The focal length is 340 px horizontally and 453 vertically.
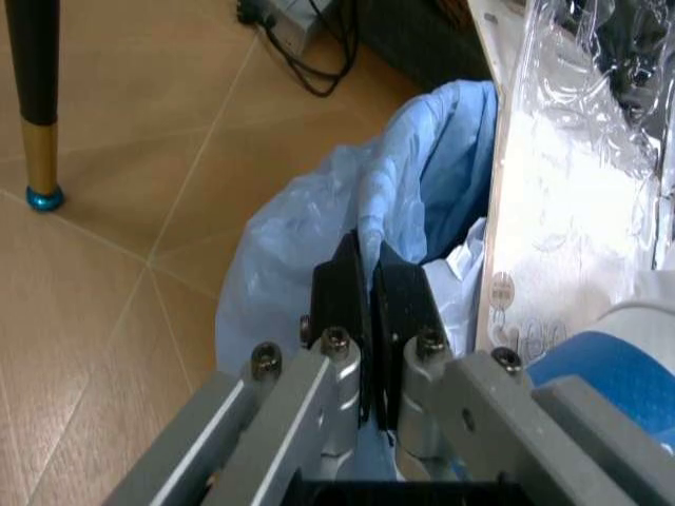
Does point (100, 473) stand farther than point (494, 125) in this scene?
Yes

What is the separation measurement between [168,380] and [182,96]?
33.1 centimetres

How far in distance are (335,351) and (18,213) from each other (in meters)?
0.460

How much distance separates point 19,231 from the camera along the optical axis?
14.58 inches

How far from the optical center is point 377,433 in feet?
0.343

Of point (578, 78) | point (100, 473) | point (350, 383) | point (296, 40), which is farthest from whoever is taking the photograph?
point (296, 40)

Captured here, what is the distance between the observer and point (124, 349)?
1.214 ft

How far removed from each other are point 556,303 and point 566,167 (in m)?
0.049

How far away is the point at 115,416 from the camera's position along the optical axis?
1.129 ft

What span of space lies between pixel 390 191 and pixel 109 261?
1.277 feet

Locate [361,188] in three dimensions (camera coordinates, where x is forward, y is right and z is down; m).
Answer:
(0.133, 0.010, -0.019)

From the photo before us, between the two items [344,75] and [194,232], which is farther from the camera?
[344,75]

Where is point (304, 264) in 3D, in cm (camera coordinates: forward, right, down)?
(14.3, -1.3, 0.3)

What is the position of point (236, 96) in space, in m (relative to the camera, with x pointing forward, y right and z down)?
(0.575, -0.166, -0.200)

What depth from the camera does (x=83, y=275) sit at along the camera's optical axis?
0.380 meters

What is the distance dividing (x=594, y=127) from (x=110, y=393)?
0.432 meters

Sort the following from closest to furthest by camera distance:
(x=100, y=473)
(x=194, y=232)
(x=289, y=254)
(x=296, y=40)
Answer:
(x=289, y=254), (x=100, y=473), (x=194, y=232), (x=296, y=40)

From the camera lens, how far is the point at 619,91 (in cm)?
16.8

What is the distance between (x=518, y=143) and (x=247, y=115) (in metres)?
0.491

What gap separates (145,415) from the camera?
0.356 m

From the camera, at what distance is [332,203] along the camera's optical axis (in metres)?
0.153

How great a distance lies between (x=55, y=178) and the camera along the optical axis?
0.373 metres
